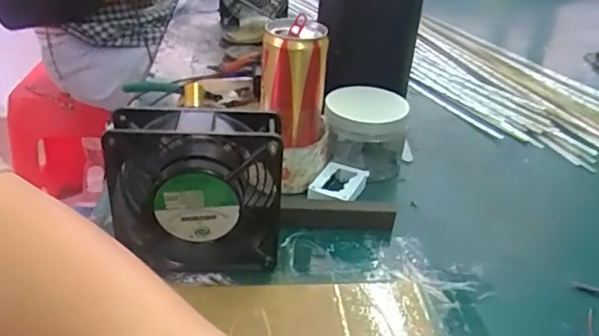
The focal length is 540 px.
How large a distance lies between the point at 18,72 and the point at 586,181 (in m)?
1.281

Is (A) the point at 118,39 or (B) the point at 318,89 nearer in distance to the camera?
(B) the point at 318,89

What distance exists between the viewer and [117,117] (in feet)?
1.242

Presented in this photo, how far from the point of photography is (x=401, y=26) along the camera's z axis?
0.788m

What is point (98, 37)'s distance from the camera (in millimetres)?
1165

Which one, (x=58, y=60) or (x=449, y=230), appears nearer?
(x=449, y=230)

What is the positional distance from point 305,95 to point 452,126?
0.209m

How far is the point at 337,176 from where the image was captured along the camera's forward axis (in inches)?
20.37

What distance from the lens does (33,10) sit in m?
1.052

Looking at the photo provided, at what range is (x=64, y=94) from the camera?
123.2 centimetres

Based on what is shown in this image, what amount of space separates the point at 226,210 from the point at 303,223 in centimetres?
9.6

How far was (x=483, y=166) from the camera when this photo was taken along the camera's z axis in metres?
0.559

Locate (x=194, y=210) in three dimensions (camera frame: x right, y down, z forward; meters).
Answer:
(-0.075, 0.030, 0.385)

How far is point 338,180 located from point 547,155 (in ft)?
0.808

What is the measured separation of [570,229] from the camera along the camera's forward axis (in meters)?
0.510

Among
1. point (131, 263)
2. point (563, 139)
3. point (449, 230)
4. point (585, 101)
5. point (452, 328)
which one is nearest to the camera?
point (131, 263)

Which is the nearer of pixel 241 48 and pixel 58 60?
pixel 241 48

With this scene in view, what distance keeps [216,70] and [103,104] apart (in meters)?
0.587

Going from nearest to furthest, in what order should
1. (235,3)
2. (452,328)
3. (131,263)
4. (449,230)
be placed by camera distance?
1. (131,263)
2. (452,328)
3. (449,230)
4. (235,3)

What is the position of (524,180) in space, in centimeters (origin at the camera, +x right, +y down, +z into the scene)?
(22.5, 1.3, 54.0)

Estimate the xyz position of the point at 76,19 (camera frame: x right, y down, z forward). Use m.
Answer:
(-0.472, -0.316, 1.145)

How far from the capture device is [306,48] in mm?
448

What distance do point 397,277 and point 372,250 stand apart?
3.5cm
